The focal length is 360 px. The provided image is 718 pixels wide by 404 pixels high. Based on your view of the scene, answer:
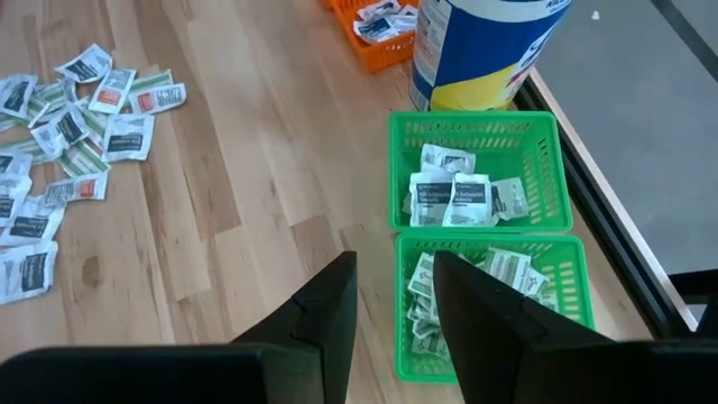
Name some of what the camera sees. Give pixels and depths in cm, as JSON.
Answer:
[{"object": "green bin", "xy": [550, 168], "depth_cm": 32.6}]

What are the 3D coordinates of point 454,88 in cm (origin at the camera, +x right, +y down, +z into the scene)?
(7.7, -9.7, 31.1)

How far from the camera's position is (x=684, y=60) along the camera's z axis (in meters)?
1.41

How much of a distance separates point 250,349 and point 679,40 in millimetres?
1996

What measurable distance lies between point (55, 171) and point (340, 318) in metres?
0.46

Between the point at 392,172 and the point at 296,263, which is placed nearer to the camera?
the point at 392,172

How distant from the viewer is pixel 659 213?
4.011ft

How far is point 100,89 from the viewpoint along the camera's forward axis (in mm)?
413

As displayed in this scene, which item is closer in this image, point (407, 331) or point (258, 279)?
point (407, 331)

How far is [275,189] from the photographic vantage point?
1.231 ft

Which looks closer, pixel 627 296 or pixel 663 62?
pixel 627 296

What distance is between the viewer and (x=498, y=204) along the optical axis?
0.35 m

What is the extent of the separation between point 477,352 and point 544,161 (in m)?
0.30

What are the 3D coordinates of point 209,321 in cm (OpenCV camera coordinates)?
(-14.6, 11.3, 33.6)

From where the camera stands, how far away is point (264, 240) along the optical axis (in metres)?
0.36

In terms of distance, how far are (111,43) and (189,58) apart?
0.10 meters

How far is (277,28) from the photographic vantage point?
1.438 feet

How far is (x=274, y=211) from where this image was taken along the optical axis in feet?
1.21
